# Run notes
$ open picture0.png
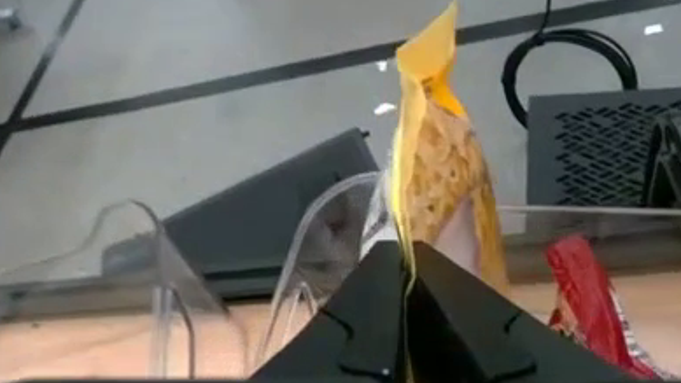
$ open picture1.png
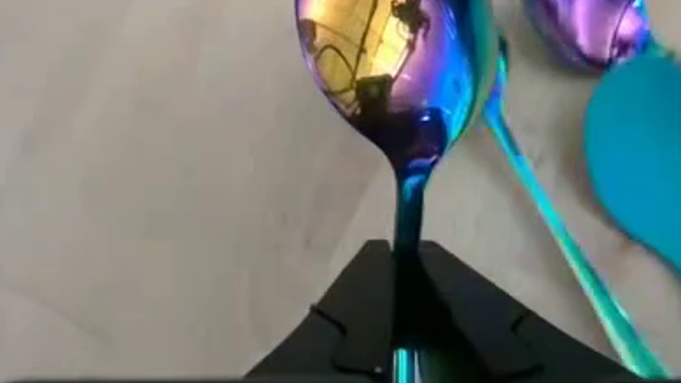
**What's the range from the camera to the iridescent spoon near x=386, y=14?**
0.088 m

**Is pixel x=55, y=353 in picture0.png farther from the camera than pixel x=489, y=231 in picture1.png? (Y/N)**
Y

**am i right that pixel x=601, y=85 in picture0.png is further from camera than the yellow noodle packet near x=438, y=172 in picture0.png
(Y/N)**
Y

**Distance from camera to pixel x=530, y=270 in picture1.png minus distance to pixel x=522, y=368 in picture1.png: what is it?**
0.098 m

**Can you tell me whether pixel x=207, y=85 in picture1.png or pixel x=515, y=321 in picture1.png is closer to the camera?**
pixel x=515, y=321 in picture1.png

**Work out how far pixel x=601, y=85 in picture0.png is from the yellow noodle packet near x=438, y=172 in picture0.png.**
1.446 m

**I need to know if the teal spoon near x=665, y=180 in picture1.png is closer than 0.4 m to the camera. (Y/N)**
Y

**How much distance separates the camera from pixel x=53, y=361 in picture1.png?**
0.170 m

